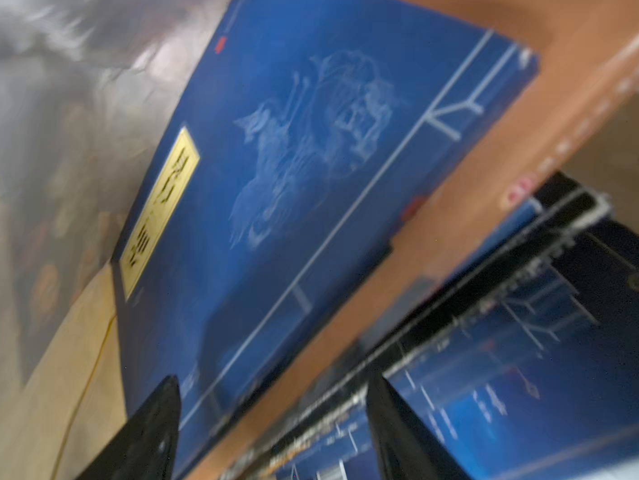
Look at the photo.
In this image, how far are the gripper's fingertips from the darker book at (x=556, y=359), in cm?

I'd put it at 10.5cm.

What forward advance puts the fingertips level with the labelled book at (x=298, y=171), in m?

Approximately 0.027m.

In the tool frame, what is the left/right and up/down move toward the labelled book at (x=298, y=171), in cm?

The gripper should go 0.6cm right and 6.0cm up.

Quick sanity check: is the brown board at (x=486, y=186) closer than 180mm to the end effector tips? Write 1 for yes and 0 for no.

1

